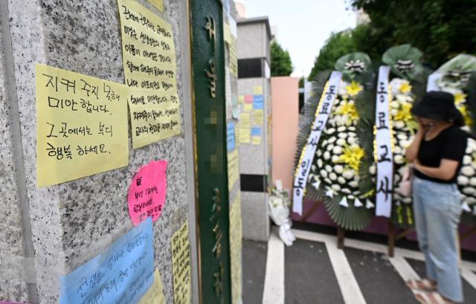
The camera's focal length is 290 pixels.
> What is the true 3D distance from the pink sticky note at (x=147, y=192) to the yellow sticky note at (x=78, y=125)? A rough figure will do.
86 millimetres
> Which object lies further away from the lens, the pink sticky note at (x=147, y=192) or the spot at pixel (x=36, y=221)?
the pink sticky note at (x=147, y=192)
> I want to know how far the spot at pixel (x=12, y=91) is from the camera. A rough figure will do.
208 millimetres
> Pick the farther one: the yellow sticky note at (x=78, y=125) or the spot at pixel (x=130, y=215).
the spot at pixel (x=130, y=215)
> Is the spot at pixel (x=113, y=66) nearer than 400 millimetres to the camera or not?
yes
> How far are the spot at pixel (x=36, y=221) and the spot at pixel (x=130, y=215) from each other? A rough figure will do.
68 millimetres
